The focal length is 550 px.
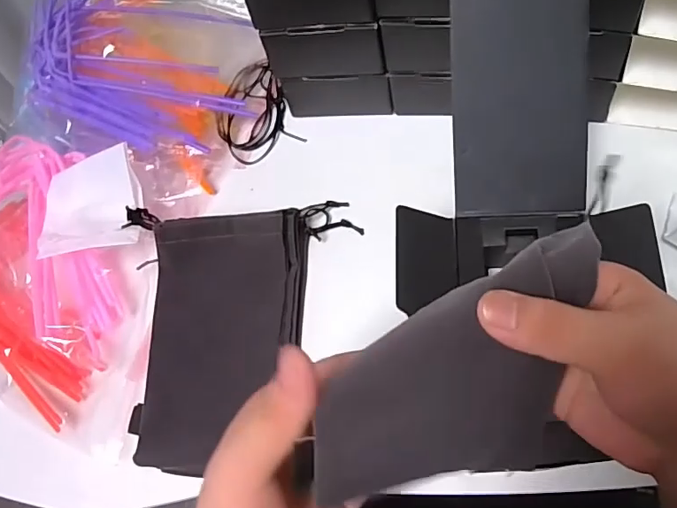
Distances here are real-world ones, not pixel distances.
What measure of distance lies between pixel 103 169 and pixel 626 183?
46.9 cm

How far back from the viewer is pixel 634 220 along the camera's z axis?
13.25 inches

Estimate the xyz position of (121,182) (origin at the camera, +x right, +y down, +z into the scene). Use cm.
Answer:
(-19.9, -6.7, 46.2)

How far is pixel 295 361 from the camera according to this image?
19.7cm

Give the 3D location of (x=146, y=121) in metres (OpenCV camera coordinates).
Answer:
(-0.186, -0.125, 0.481)

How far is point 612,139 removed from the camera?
447 millimetres

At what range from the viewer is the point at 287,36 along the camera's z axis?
42.7cm

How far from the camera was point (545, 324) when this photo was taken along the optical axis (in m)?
0.19

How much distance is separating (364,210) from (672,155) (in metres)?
0.29

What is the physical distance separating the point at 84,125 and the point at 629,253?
50.6 cm

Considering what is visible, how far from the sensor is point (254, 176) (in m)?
0.51

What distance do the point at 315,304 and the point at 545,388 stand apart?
0.24 meters

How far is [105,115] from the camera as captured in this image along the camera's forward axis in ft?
1.61

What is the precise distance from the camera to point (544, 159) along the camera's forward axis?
364 mm

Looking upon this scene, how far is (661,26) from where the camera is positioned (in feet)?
1.17

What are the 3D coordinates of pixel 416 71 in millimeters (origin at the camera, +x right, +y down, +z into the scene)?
(59, -156, 447)
